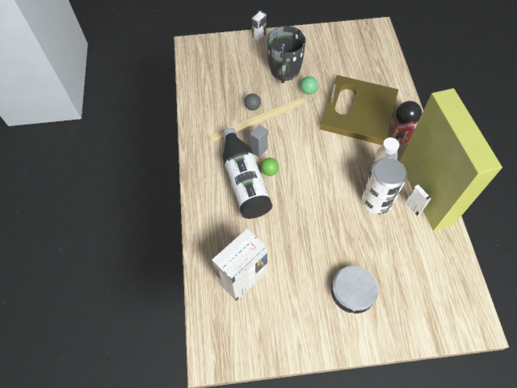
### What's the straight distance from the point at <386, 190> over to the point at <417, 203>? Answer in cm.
10.6

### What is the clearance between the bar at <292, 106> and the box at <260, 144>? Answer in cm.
5.3

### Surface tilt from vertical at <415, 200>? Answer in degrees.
0

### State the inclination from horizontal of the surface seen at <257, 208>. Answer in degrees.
90

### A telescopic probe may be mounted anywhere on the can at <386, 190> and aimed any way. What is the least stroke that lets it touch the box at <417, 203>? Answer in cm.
2.6

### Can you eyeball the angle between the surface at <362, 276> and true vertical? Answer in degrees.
90

